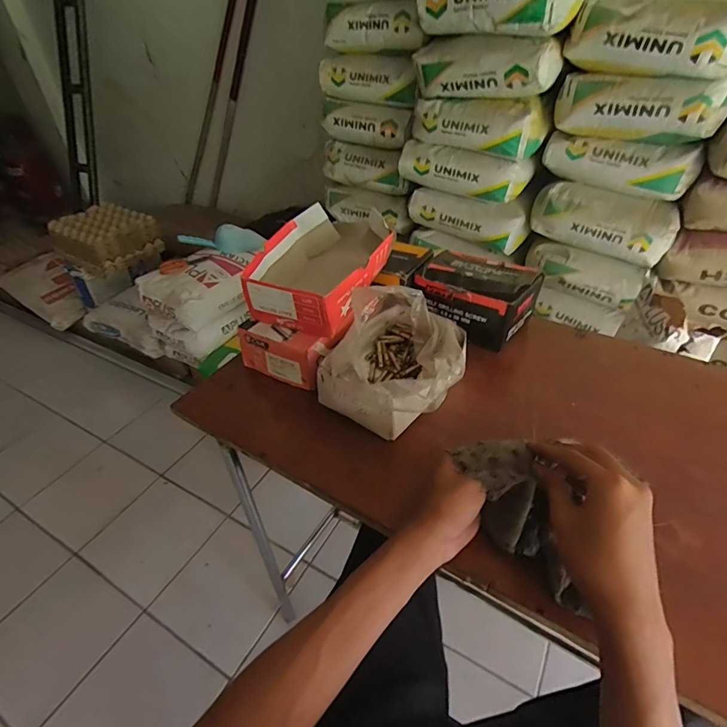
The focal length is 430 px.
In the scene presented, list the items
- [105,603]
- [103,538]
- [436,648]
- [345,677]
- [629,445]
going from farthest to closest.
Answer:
[103,538] > [105,603] > [436,648] > [629,445] > [345,677]

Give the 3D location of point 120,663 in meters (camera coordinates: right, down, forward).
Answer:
(-0.544, 0.673, 0.966)

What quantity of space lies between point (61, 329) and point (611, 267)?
6.600 feet

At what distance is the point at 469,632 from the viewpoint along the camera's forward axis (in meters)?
1.12

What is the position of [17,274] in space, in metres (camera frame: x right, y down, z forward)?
(-1.475, -0.381, 1.839)

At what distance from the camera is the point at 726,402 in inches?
23.03

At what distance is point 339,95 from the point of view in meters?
1.34

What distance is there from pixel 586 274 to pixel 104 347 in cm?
171.6

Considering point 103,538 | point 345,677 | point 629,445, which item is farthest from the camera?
point 103,538

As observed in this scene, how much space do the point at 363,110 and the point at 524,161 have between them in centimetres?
53.3

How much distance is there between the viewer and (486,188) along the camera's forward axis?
3.898 feet

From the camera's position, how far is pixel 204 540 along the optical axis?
1176 millimetres

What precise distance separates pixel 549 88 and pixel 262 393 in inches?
39.82

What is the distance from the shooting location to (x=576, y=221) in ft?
3.71

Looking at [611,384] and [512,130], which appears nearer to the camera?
[611,384]

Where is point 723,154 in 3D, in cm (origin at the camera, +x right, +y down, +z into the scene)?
(79.0, -45.8, 94.6)

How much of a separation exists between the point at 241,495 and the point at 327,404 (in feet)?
0.99

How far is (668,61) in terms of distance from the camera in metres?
0.91

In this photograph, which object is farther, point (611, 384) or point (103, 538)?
point (103, 538)

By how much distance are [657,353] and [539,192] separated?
68.1 centimetres

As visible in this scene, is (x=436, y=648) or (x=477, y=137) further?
(x=477, y=137)

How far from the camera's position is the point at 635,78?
3.157ft

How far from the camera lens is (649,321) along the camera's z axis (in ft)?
2.83
